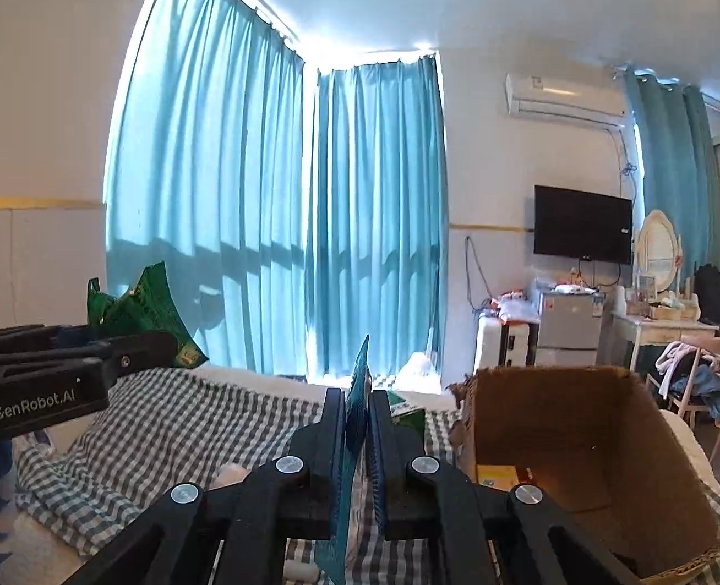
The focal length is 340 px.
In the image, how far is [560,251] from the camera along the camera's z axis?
1.822 metres

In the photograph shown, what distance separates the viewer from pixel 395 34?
180.6 cm

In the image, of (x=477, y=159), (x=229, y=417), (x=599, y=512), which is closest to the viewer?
(x=599, y=512)

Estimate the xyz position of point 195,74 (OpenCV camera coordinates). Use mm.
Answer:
(-674, -923, 1083)

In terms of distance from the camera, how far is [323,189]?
89.65 inches

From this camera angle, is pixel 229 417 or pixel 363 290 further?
pixel 363 290

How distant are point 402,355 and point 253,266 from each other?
3.939 ft

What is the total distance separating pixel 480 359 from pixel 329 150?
1691 millimetres

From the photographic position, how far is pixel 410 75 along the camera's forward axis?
81.39 inches

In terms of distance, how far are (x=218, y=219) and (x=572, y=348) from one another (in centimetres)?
186.3

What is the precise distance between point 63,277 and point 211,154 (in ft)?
2.744

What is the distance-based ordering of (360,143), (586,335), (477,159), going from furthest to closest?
(360,143)
(477,159)
(586,335)

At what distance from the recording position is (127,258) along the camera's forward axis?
3.043 ft

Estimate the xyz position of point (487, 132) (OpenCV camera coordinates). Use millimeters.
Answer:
(826, -1044, 1934)

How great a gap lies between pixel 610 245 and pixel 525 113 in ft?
3.332

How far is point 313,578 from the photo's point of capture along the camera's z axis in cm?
26.0

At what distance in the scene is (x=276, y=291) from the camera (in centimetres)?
199.5

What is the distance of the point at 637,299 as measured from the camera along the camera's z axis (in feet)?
5.169

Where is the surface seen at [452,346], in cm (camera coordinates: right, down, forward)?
(60.1, 34.5, 213.5)

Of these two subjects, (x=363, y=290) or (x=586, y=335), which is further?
(x=363, y=290)

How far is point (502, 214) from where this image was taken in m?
1.963

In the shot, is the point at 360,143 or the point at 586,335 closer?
the point at 586,335

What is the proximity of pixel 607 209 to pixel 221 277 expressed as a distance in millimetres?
2228
